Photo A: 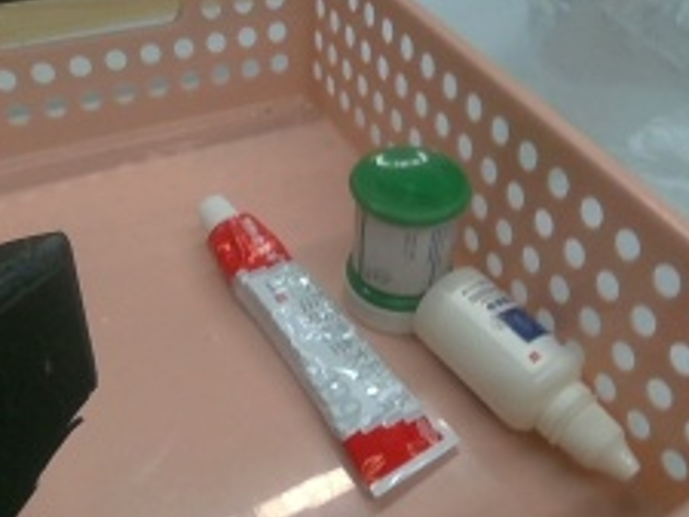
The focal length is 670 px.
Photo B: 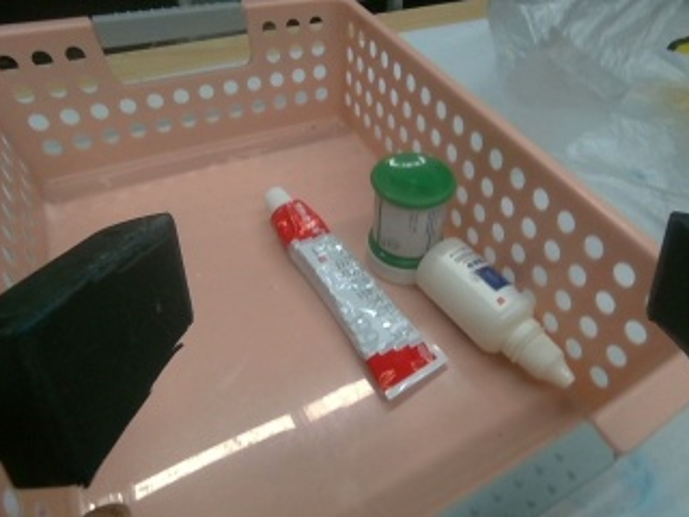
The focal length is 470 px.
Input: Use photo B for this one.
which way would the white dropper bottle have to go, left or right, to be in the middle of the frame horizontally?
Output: left
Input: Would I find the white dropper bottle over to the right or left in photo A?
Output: right
